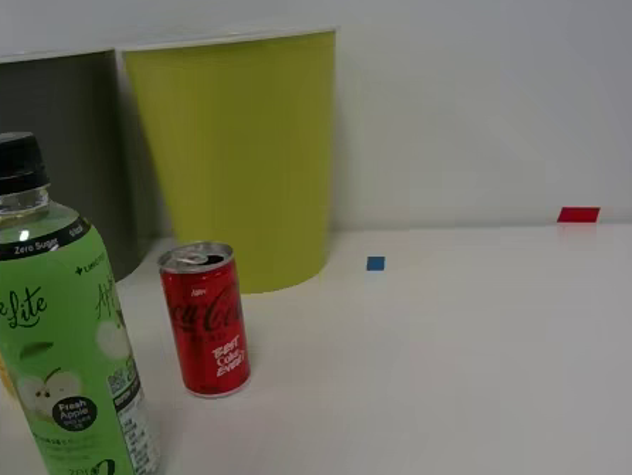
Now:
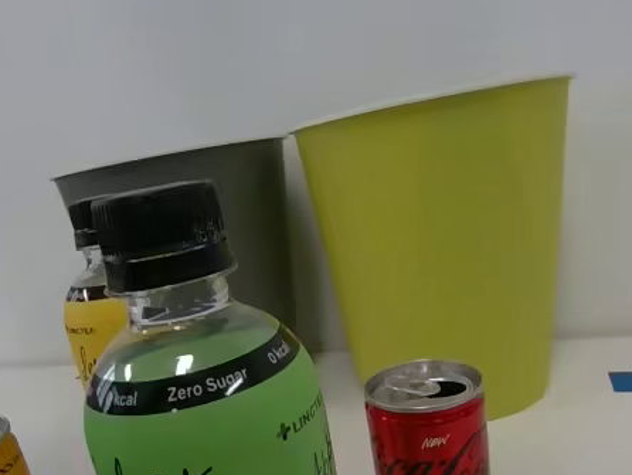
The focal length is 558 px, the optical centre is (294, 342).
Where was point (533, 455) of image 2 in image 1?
[296, 312]
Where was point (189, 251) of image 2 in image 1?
[23, 175]
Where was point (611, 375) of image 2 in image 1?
[369, 258]
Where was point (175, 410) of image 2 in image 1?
[19, 258]
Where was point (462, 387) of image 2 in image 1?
[221, 258]
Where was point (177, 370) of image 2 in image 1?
[20, 238]
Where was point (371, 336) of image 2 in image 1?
[188, 225]
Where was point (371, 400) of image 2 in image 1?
[163, 267]
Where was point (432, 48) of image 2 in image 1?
out of view
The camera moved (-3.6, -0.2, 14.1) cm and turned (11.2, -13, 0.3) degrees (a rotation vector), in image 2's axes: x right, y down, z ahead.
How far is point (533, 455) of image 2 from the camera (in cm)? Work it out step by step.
In image 1: (296, 312)
Lens distortion: small
Without the rotation = (296, 312) rotated by (-11.2, 13, -0.3) degrees = (426, 422)
Parallax in x = 426 - 533 = -107 px
Pixels from centre = 426 - 294 = 132 px
Depth = (focal length * move right - pixels from centre * move ahead) / parallax = (558 * (-3.6) - 132 * 14.1) / (-107) = (-2008.8 - 1861.2) / (-107) = -3870 / (-107) = 36.2 cm
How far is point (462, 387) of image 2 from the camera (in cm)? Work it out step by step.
In image 1: (221, 258)
Lens distortion: small
Without the rotation = (221, 258) rotated by (-11.2, 13, -0.3) degrees = (349, 368)
Parallax in x = 349 - 462 = -113 px
Pixels from centre = 349 - 294 = 55 px
Depth = (focal length * move right - pixels from centre * move ahead) / parallax = (558 * (-3.6) - 55 * 14.1) / (-113) = (-2008.8 - 775.5) / (-113) = -2784.3 / (-113) = 24.6 cm
